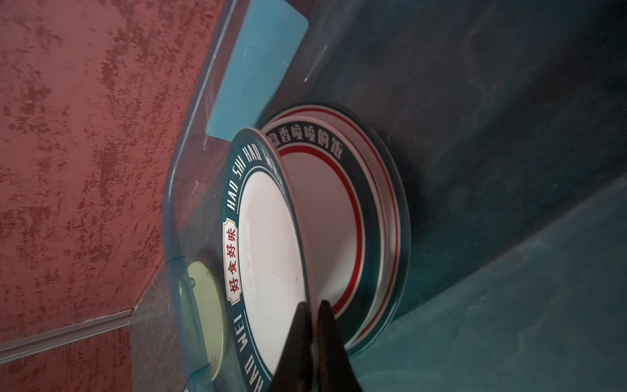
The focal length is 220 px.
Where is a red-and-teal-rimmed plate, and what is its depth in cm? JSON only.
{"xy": [325, 165], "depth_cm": 16.0}
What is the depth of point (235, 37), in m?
0.168
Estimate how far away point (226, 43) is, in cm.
17.0
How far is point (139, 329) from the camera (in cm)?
60.2
